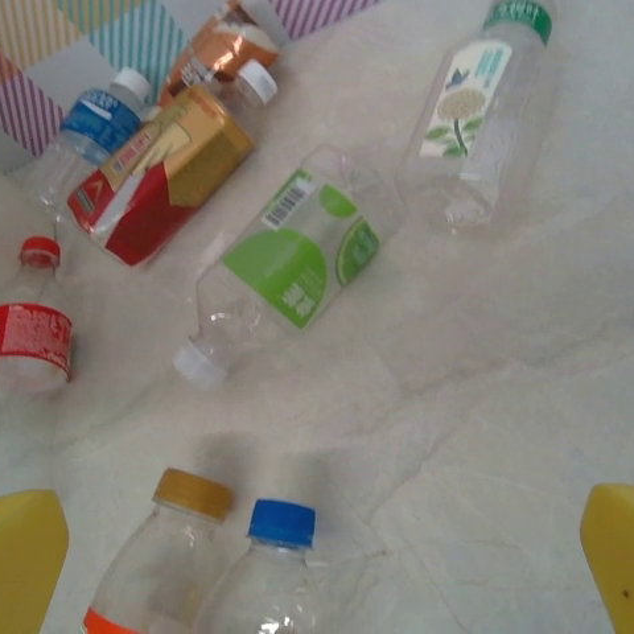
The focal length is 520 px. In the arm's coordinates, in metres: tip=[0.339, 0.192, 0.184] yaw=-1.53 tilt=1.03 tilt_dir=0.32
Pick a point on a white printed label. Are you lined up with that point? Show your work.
White printed label: pixel (476, 69)
Where the gripper would land if it went straight down: (488, 569)
Error right in the picture ≈ 0.045 m, ignoring height (the point only appears left of the landing spot because of the viewpoint)
Error up in the picture ≈ 0.233 m
Picture right, in the arm's axes = (cos(yaw), sin(yaw)) = (cos(-1.53), sin(-1.53)) = (0.041, -0.999)
Picture up, in the arm's axes = (-sin(yaw), cos(yaw)) = (0.999, 0.041)
Move = error right × picture right + error up × picture up = 0.045 × (0.041, -0.999) + 0.233 × (0.999, 0.041) = (0.235, -0.035) m
Target = tip + move = (0.339, 0.192) + (0.235, -0.035) = (0.574, 0.157) m
Distance to move = √(0.235² + (-0.035)²) = 0.238 m
Lined up (within 0.02 m)? 0.238 ≥ 0.02, so no
